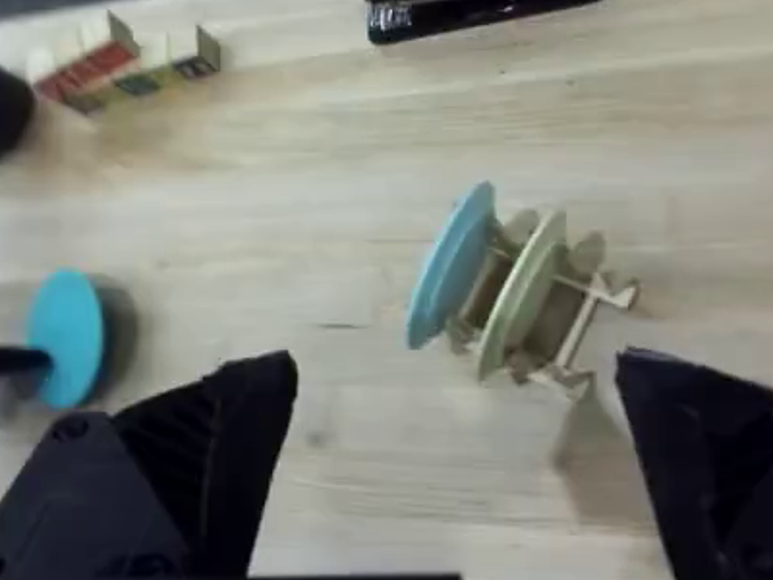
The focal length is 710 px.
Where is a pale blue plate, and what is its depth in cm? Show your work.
Position in the image: (457, 256)
Edges: (411, 348), (492, 187)
Size in pixels = √((492 - 411)² + (348 - 187)²) = 180 px
Physical size ≈ 10.8 cm
Depth = focal length · physical size / size in pixels = 710 · 10.8 / 180 = 42.6 cm
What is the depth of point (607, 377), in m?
0.464
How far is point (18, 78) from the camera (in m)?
0.678
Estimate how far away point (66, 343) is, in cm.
59.1
